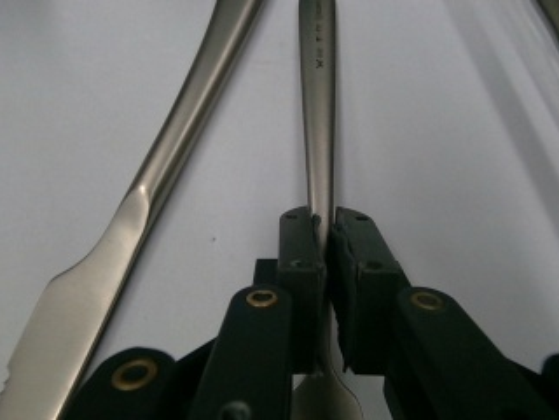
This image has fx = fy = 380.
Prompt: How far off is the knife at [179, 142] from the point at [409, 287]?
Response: roughly 8 centimetres

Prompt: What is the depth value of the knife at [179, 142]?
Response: roughly 12 centimetres

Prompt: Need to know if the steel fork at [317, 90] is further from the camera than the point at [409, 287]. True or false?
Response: true

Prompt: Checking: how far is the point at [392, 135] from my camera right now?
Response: roughly 13 centimetres

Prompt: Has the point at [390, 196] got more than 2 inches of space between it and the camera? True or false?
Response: true

